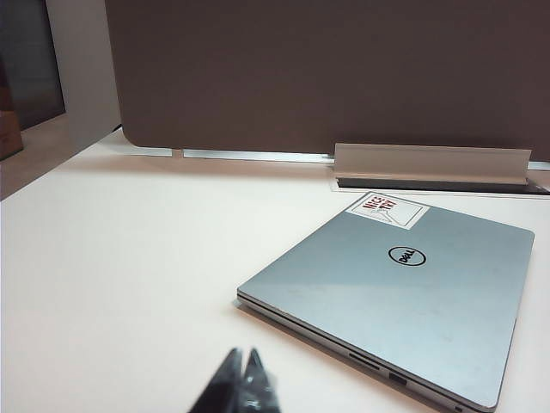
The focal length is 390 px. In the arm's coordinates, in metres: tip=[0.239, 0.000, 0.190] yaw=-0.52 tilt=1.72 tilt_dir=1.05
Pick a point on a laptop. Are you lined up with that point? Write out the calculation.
Laptop: pixel (406, 286)
Going straight down, the gripper lands: below the picture
Gap right in the picture ≈ 0.134 m
Gap up in the picture ≈ 0.263 m
Picture right, in the arm's axes = (cos(yaw), sin(yaw)) = (cos(-0.52), sin(-0.52)) = (0.868, -0.497)
Picture up, in the arm's axes = (-sin(yaw), cos(yaw)) = (0.497, 0.868)
Move = gap right * picture right + gap up * picture up = 0.134 * (0.868, -0.497) + 0.263 * (0.497, 0.868) = (0.247, 0.162) m
Goal = tip + move = (0.239, 0.000) + (0.247, 0.162) = (0.486, 0.162) m
Length of the move = sqrt(0.247^2 + 0.162^2) = 0.295 m
Lined up (within 0.02 m)? 0.295 >= 0.02, so no
